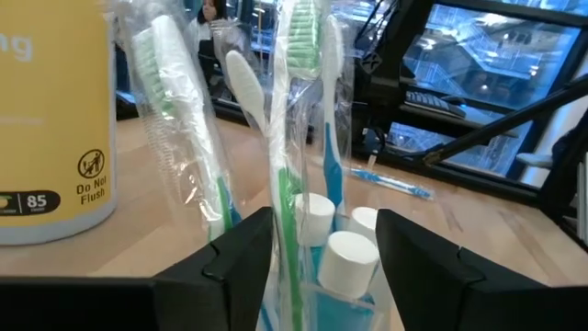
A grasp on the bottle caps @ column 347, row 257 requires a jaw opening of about 22 millimeters.
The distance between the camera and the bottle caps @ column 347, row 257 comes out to 123 millimeters.
